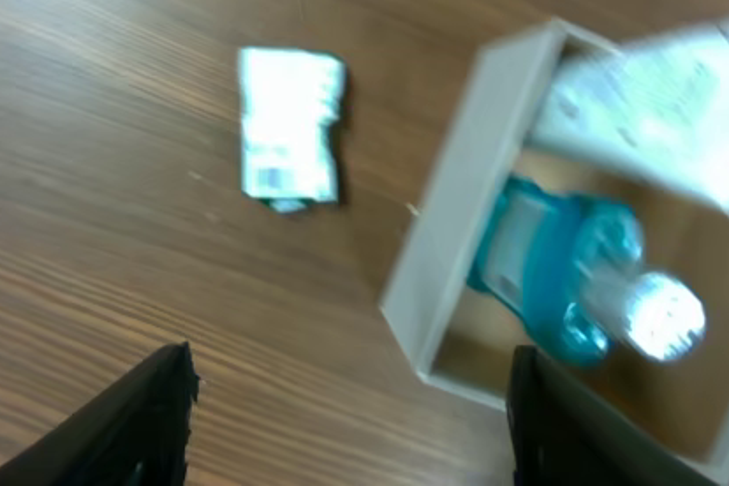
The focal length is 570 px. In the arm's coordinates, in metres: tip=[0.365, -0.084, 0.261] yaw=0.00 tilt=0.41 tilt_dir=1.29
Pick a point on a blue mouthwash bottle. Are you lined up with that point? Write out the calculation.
Blue mouthwash bottle: at (559, 266)
Spot straight below the gripper: (302, 201)
Offset right in the image ≈ 0.108 m
Offset up in the image ≈ -0.016 m
Image right, in the arm's axes = (cos(yaw), sin(yaw)) = (cos(0.00), sin(0.00)) = (1.000, 0.000)
Image up, in the arm's axes = (-sin(yaw), cos(yaw)) = (0.000, 1.000)
Move = offset right * image right + offset up * image up = 0.108 * (1.000, 0.000) + (-0.016) * (0.000, 1.000) = (0.108, -0.016) m
Goal = tip + move = (0.365, -0.084) + (0.108, -0.016) = (0.473, -0.100) m
Length of the move = sqrt(0.108^2 + (-0.016)^2) = 0.109 m
Lined up (within 0.02 m)? 0.109 >= 0.02, so no
